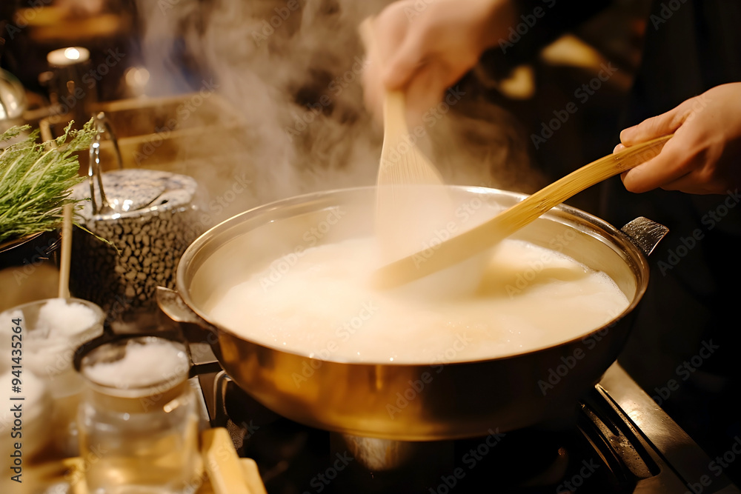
Operator: Estimate how far from the lens the jar lid at column 137, row 193 is.
a: 0.44 m b: 0.76 m
Robot: b
Operator: Tell me the width of the metal canister at column 133, row 238 in the real world.
a: 0.21 m b: 0.10 m c: 0.15 m
Robot: b
Operator: how long the jar lid at column 137, row 193 in real life
a: 0.06 m b: 0.12 m
Robot: b
Operator: Please give distance of the bamboo spatula at column 513, row 217 from the jar lid at column 137, row 193.
a: 0.37 m b: 0.60 m
Robot: a
Operator: Which object, the bamboo spatula at column 513, row 217 or the metal canister at column 133, row 238, has more distance to the camera?
a: the bamboo spatula b: the metal canister
Robot: b
